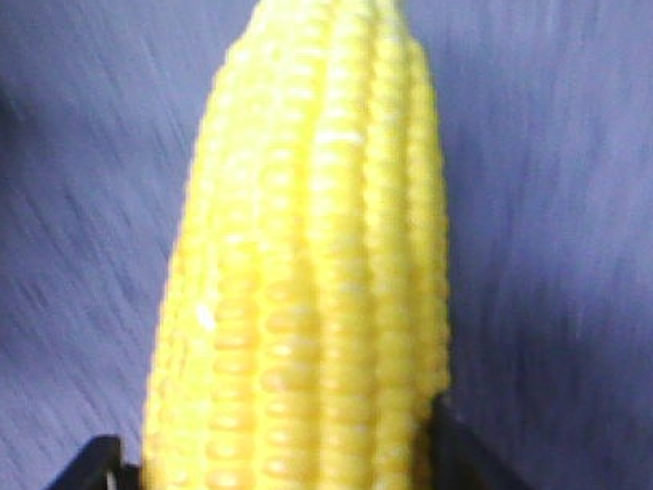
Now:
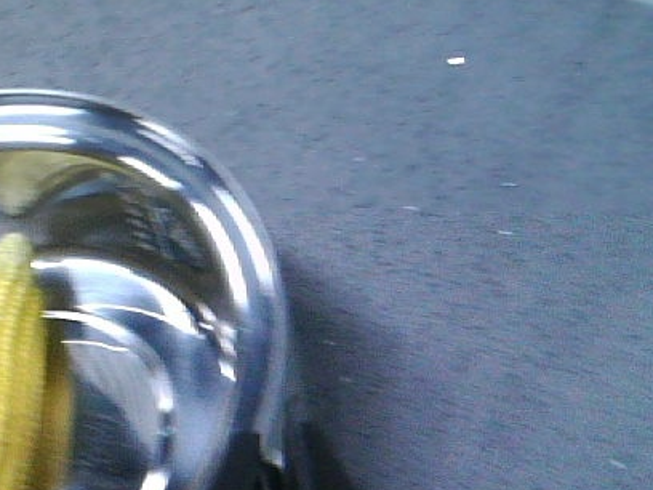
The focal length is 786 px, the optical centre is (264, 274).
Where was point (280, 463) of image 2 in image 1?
on the gripper
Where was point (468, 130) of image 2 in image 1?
out of view
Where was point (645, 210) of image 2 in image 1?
out of view
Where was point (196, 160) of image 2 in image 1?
out of view
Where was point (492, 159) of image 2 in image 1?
out of view
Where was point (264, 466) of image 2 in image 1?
on the gripper
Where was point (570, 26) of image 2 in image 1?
out of view
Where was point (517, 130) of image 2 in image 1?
out of view
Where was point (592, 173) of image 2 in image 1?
out of view
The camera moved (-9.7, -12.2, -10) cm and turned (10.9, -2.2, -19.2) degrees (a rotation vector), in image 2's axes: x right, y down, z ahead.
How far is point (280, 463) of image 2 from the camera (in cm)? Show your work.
Same point in image 1: it moves with the camera, so can't triangulate
Depth: about 10.3 cm
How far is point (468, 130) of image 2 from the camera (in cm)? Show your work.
Same point in image 1: out of view, so can't triangulate
Depth: about 46.5 cm
